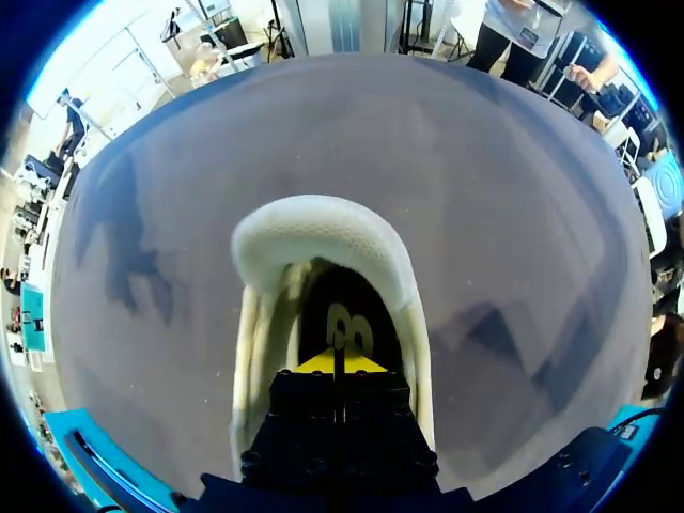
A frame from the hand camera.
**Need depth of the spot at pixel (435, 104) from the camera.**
Estimated at 19.8 cm.

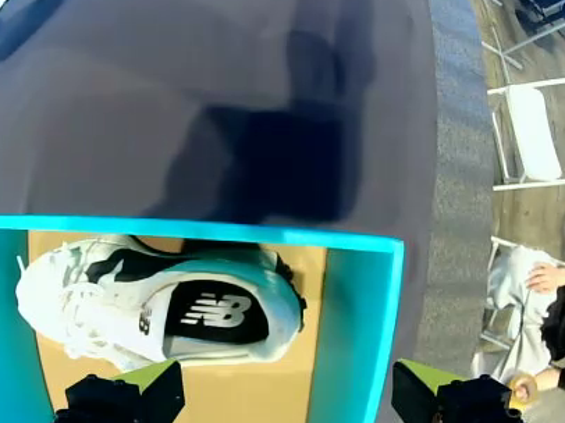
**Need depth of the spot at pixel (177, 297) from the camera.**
Estimated at 23.5 cm.

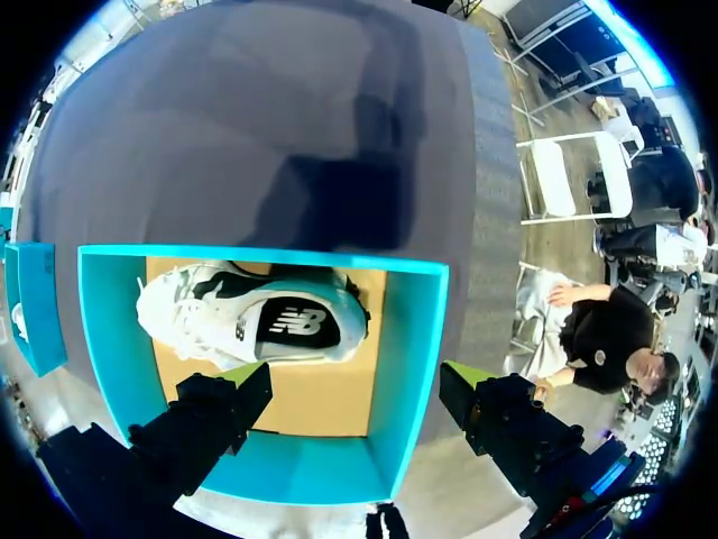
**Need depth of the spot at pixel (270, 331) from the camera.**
Estimated at 23.3 cm.

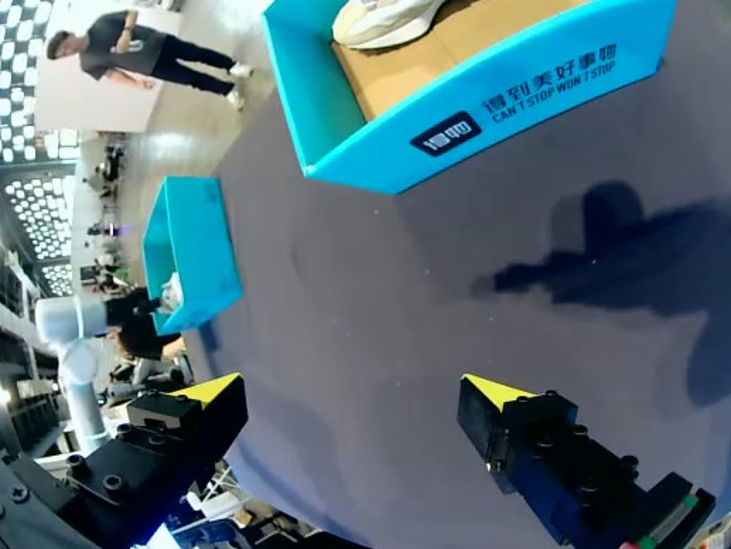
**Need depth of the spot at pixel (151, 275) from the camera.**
Estimated at 74.8 cm.

